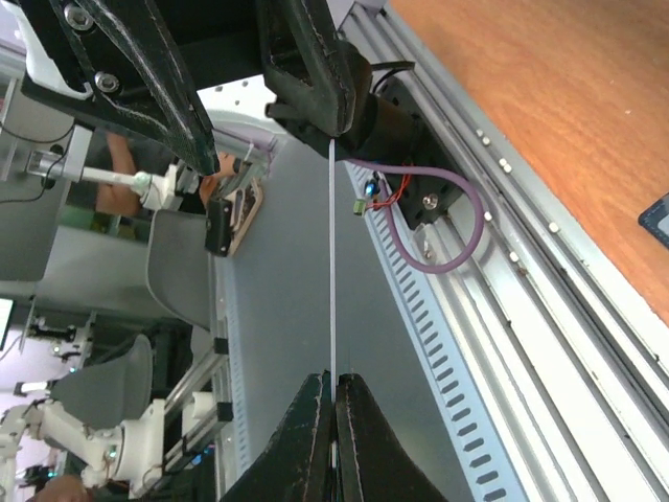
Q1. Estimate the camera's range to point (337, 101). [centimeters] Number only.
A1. 11.1

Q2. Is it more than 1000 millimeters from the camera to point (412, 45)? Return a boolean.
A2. False

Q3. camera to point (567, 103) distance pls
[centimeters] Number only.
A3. 30.0

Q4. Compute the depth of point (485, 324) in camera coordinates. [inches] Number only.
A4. 12.4

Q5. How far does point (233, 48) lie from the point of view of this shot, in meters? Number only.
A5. 0.158

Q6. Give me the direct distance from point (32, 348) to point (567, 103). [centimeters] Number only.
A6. 341.4

